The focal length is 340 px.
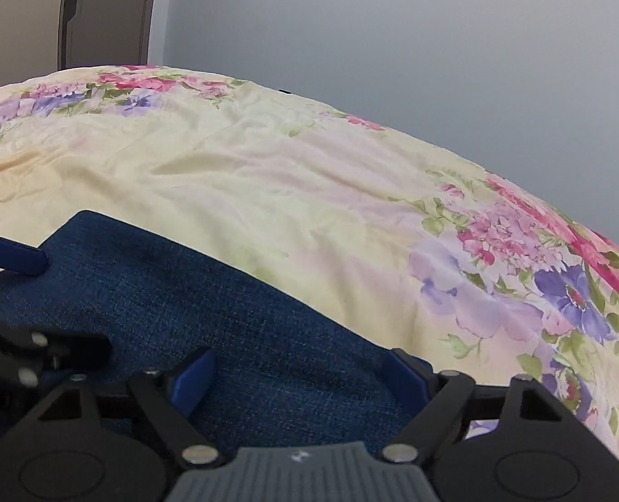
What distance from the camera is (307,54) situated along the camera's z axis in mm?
1640

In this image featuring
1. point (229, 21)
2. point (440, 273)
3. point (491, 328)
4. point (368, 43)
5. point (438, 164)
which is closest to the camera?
point (491, 328)

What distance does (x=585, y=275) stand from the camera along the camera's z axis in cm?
29.0

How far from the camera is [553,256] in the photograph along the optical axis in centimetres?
30.2

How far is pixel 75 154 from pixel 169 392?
0.337 m

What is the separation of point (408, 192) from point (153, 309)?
29.8cm

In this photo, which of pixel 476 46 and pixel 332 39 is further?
pixel 332 39

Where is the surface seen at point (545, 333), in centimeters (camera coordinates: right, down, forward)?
(18.3, 6.1, 21.0)

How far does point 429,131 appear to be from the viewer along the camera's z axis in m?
1.495

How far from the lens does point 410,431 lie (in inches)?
2.45

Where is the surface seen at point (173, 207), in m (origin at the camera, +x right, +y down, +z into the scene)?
(-0.105, -0.035, 0.246)

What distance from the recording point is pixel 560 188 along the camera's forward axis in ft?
4.040

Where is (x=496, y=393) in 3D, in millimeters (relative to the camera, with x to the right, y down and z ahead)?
(54, 39, 79)

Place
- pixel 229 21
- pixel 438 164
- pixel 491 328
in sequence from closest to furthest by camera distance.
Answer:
1. pixel 491 328
2. pixel 438 164
3. pixel 229 21

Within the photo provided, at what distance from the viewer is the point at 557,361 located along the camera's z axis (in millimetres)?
186

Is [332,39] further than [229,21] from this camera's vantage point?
No

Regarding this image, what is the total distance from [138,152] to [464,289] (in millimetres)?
335

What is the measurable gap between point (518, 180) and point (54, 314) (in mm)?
1680

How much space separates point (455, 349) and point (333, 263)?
0.100m

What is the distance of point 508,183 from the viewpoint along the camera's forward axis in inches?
18.18

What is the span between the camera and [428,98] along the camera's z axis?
4.659ft

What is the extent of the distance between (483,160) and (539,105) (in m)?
0.399

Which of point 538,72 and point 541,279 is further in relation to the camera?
point 538,72
